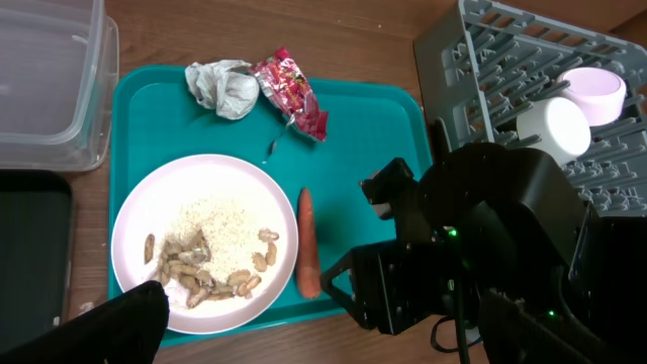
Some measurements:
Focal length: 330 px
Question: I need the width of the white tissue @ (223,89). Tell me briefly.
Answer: To grasp the white tissue @ (223,89), the gripper must open about 3.0 in.

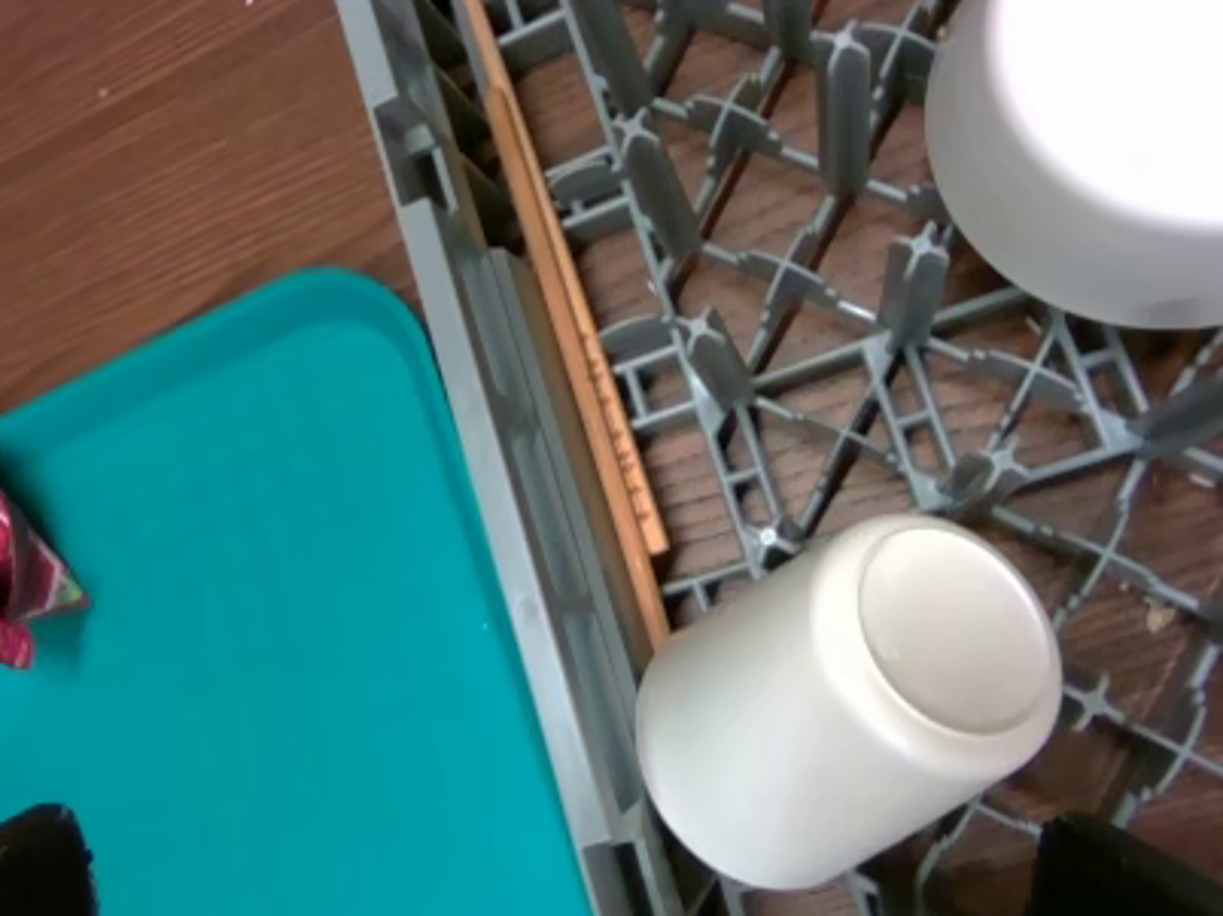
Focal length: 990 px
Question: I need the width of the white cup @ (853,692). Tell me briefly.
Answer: To grasp the white cup @ (853,692), the gripper must open about 2.3 in.

